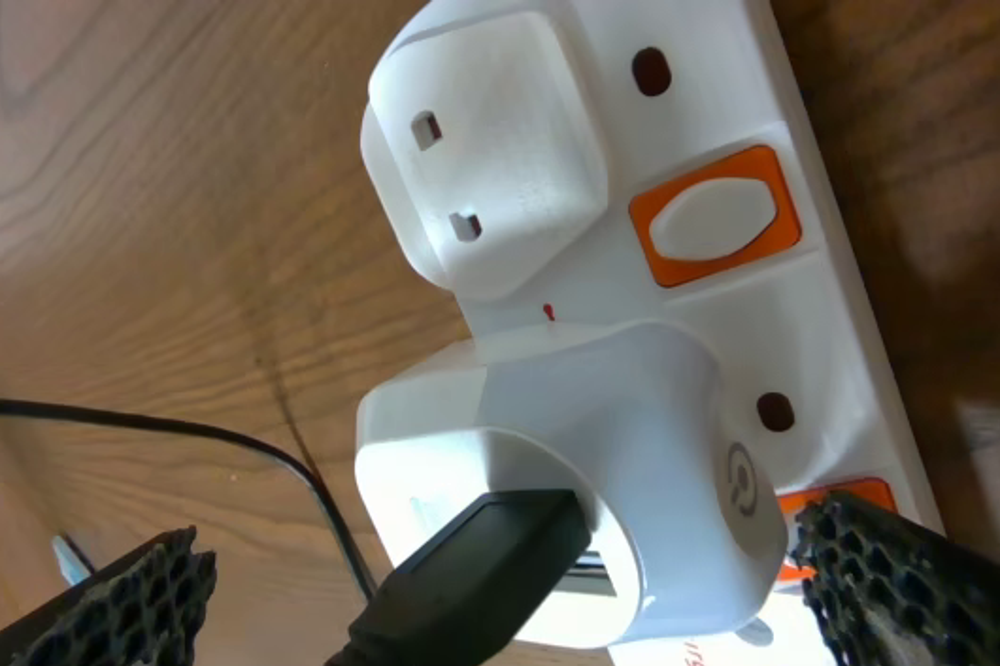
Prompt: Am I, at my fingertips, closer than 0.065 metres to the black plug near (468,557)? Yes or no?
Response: yes

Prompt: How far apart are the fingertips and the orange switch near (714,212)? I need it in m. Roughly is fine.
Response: 0.06 metres

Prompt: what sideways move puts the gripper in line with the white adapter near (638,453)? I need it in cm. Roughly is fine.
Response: right: 2 centimetres

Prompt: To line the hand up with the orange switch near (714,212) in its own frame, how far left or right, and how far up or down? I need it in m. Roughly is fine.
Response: right: 0.03 metres, then up: 0.05 metres

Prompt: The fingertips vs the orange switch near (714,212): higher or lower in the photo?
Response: lower

